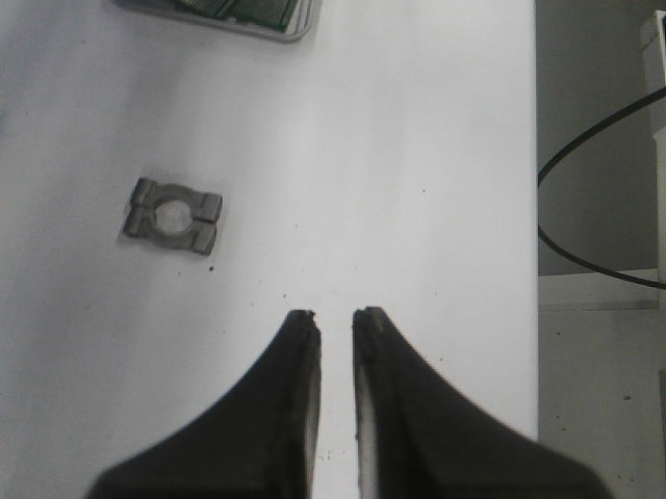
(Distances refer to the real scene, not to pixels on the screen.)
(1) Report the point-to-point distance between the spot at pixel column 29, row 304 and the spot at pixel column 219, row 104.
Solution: roughly 173 millimeters
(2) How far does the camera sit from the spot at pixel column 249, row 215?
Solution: roughly 333 millimeters
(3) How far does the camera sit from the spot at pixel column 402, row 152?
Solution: roughly 365 millimeters
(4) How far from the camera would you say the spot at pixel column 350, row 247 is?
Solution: roughly 335 millimeters
